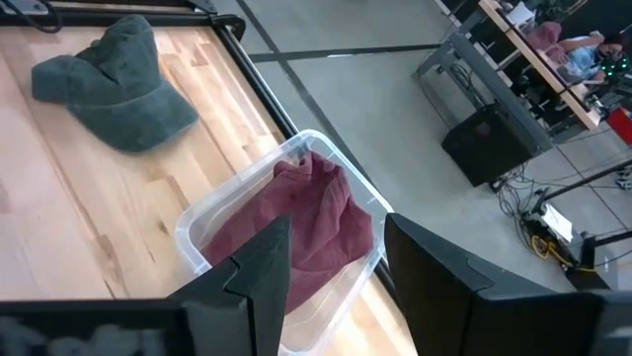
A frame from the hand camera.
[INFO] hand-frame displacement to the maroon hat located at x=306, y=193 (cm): 2.1 left / 11.0 down / 28.1 forward
